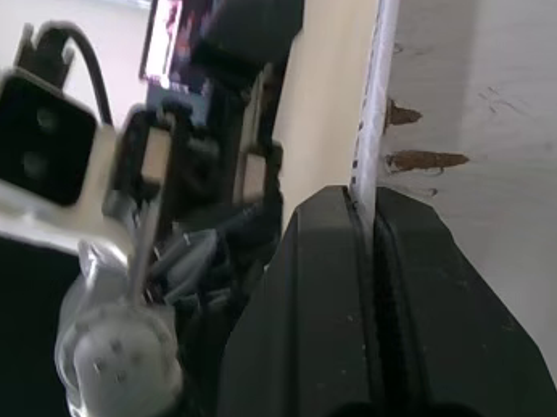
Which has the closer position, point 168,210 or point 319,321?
point 319,321

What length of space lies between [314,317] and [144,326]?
9.21 inches

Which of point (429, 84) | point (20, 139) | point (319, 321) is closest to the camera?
point (319, 321)

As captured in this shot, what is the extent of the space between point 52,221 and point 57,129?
30 mm

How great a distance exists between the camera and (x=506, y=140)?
0.106 metres

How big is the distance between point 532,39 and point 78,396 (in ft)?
0.833

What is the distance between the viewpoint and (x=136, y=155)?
211 millimetres

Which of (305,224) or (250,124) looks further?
(250,124)

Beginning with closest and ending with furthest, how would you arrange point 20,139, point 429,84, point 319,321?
point 319,321 → point 429,84 → point 20,139

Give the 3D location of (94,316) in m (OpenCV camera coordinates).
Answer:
(-0.079, 0.046, 0.283)

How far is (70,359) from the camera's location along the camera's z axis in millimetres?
286

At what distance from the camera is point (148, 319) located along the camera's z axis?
288mm

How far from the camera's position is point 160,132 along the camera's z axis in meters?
0.214

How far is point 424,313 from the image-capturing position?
2.56 inches

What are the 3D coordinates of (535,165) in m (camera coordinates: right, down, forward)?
(0.044, -0.007, 0.107)

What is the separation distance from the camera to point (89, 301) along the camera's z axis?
28.4 cm

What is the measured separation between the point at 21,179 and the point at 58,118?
0.024m

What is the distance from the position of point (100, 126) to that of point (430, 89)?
0.477 ft

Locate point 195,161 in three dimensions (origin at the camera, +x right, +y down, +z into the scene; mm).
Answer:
(-28, -16, 217)

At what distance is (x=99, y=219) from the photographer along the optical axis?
21.9cm

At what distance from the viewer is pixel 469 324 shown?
2.52 inches

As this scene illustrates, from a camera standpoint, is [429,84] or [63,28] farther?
[63,28]
